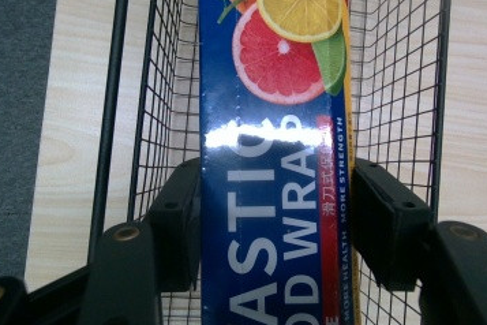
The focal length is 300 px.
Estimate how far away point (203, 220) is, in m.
0.09
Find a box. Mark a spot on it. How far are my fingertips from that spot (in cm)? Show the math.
Where the fingertips would meet: pixel (273, 180), depth: about 11.4 cm
Box: pixel (277, 256), depth: about 8.5 cm
Ahead = object depth - fingertip depth = 8.5 - 11.4 = -2.9 cm
Right of the fingertips: about -0.1 cm
Down from the fingertips: about 2.0 cm
Distance = sqrt(ahead^2 + right^2 + down^2) = sqrt((-2.9)^2 + (-0.1)^2 + 2.0^2) = 3.5 cm
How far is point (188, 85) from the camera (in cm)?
21.2
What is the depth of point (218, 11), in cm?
9.1
